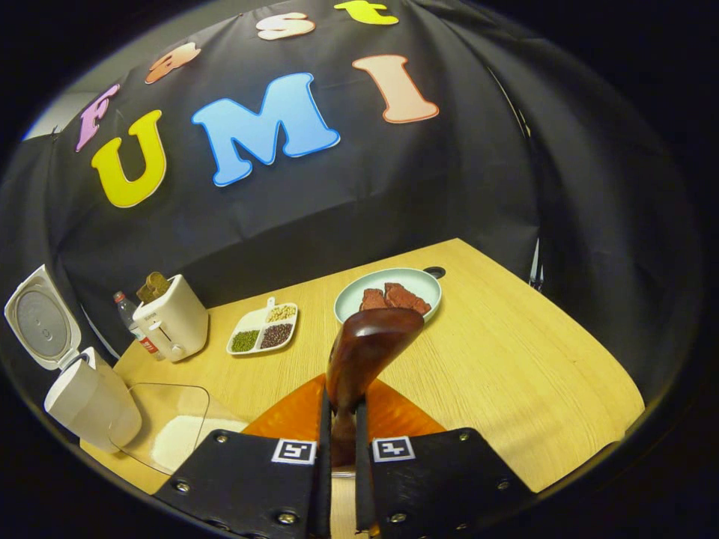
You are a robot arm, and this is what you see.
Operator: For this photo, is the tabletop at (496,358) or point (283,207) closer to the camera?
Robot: The tabletop at (496,358), it seems.
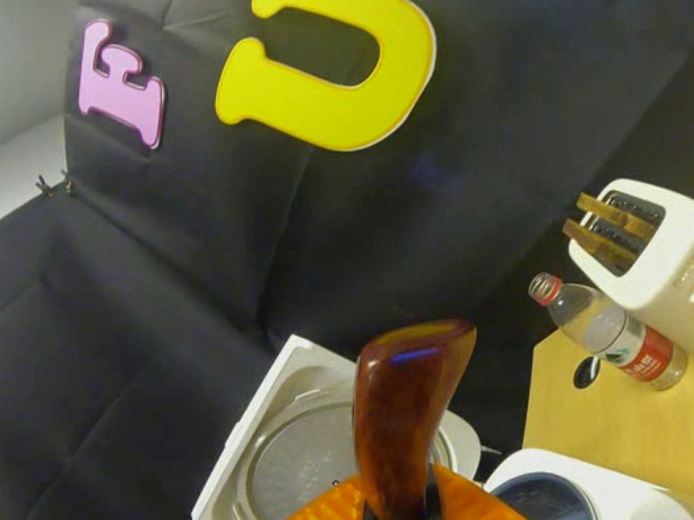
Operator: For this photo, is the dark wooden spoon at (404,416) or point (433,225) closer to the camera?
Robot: The dark wooden spoon at (404,416), it seems.
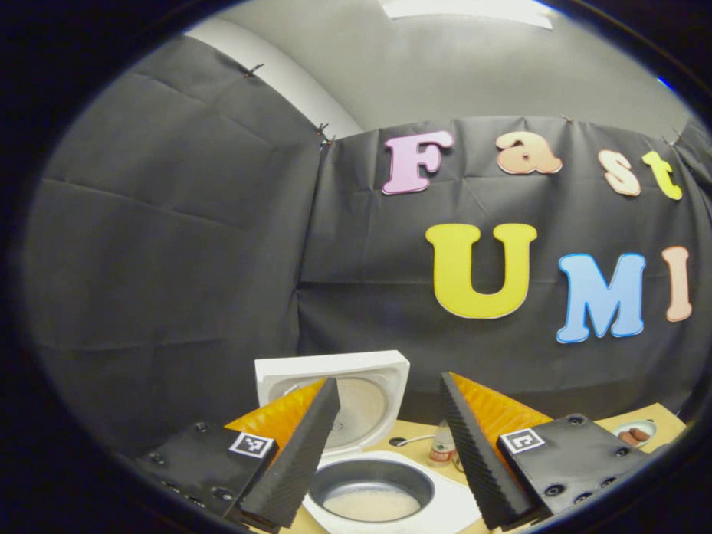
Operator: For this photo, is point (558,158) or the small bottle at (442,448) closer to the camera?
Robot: The small bottle at (442,448), it seems.
